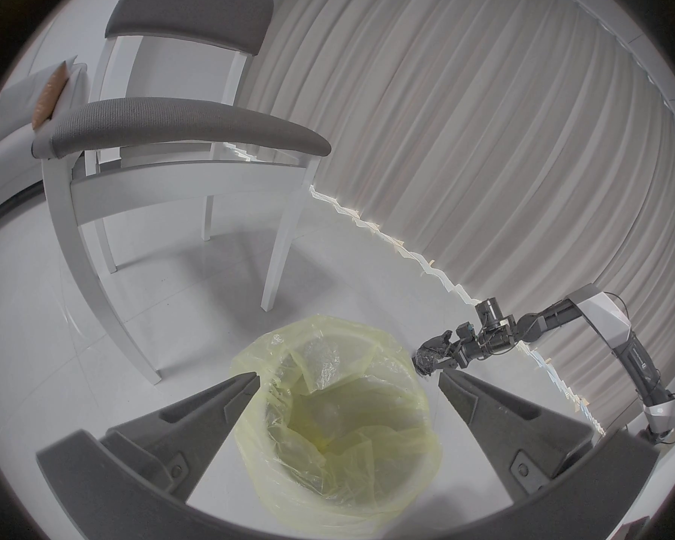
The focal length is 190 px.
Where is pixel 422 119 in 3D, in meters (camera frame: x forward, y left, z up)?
(0.934, -0.501, 0.912)

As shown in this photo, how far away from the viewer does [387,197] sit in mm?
1241

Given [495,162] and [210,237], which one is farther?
[495,162]

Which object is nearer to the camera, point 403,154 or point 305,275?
point 305,275

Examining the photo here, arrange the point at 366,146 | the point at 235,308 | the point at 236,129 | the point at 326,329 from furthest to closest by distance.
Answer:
the point at 366,146 → the point at 235,308 → the point at 326,329 → the point at 236,129

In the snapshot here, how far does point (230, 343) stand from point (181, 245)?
405 mm

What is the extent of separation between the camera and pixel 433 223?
44.87 inches

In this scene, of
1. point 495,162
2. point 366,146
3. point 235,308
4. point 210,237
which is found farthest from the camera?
point 366,146

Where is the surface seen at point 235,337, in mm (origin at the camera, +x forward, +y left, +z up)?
(433, 252, -163)

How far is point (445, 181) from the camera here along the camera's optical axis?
1.019m

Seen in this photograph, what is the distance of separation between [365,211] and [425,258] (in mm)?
526

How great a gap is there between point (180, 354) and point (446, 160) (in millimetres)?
1460

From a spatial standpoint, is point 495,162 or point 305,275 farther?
point 495,162

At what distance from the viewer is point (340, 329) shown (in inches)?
9.99

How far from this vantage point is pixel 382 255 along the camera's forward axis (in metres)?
1.116

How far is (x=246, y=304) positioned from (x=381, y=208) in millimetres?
1078

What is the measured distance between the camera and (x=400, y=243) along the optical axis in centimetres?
130.5

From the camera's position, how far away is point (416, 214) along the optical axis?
1179mm

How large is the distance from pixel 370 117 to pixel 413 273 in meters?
1.070

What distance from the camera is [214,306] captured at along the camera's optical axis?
0.466m

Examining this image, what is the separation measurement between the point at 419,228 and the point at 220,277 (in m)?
1.126

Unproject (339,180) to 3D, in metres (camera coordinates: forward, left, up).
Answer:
(1.358, -0.014, 0.656)

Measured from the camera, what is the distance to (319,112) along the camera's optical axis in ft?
3.925
